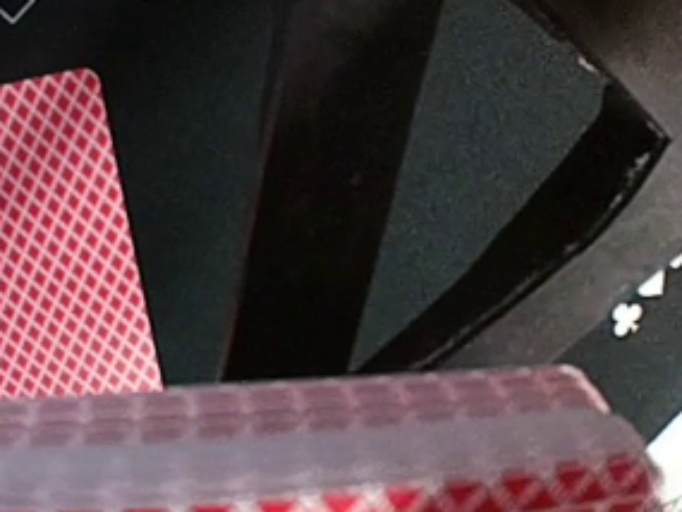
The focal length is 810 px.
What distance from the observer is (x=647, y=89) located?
76 mm

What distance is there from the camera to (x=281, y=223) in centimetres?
7.0

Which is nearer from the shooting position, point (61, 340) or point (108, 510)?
point (108, 510)

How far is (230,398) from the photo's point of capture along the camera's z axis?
57 mm

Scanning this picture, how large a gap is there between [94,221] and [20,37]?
0.126 feet

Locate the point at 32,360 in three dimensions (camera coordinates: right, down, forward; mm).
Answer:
(-62, 21, 154)

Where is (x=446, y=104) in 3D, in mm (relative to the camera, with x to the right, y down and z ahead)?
(22, -31, 165)

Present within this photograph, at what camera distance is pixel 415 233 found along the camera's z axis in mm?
171

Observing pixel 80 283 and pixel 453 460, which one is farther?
pixel 80 283

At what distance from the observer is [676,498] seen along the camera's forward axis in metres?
0.221

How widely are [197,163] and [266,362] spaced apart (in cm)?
8.6

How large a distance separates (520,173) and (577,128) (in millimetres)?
17

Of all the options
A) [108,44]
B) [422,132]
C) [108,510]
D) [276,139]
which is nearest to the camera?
[108,510]

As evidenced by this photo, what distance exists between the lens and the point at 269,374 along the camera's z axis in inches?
3.00

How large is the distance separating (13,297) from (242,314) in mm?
95

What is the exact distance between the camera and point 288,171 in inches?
2.71

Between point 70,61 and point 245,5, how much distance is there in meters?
0.035

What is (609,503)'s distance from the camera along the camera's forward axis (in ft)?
0.164

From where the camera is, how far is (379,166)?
71 mm

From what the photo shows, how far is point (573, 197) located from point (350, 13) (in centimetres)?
3.5

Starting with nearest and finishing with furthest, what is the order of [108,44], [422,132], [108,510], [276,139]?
[108,510], [276,139], [108,44], [422,132]

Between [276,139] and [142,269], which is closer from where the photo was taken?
[276,139]

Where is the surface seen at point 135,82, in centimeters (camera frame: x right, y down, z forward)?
(-3.8, -3.3, 14.7)
